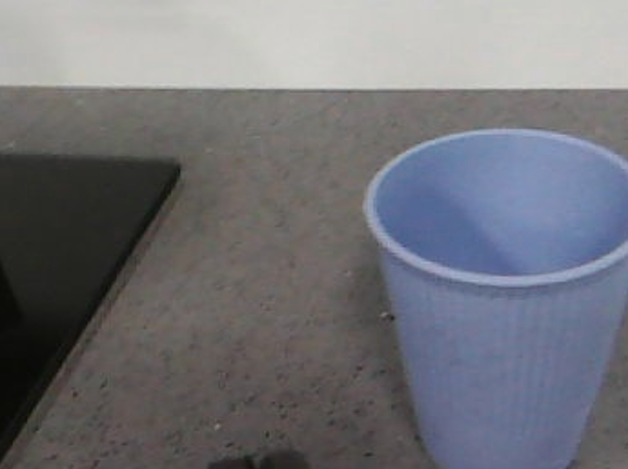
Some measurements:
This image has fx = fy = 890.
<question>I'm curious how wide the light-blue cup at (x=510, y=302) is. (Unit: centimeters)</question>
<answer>7.6 cm</answer>
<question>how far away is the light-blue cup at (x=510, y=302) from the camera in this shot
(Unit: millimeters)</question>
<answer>242 mm</answer>
